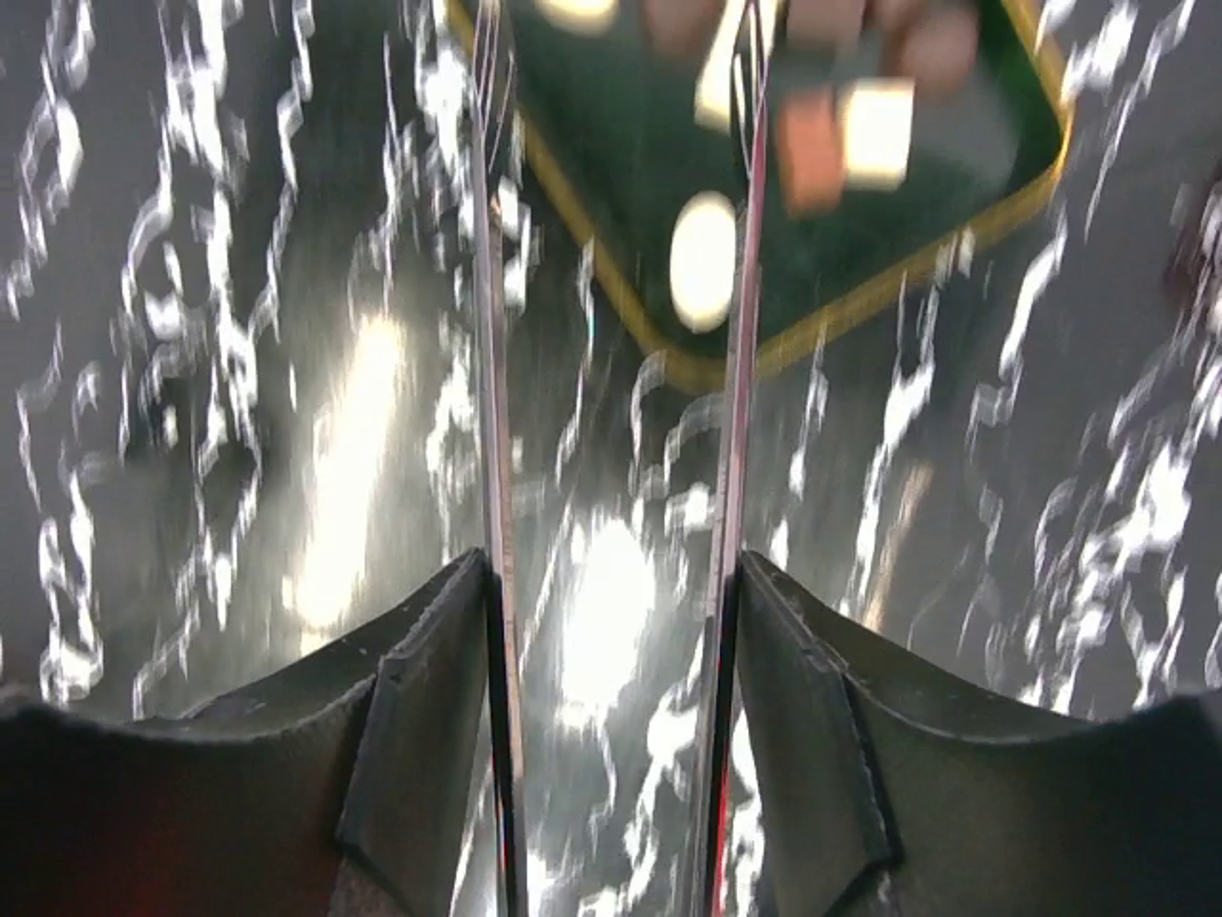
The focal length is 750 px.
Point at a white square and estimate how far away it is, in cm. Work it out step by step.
Location: (875, 106)
Edges: (877, 79), (877, 188)
Size in the image = 188 − 79 = 109 px
Physical size ≈ 4.2 cm
Depth = focal length × physical size ÷ size in the image = 750 × 4.2 ÷ 109 = 28.9 cm
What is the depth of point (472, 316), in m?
0.319
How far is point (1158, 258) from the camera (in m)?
0.310
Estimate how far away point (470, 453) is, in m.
0.330
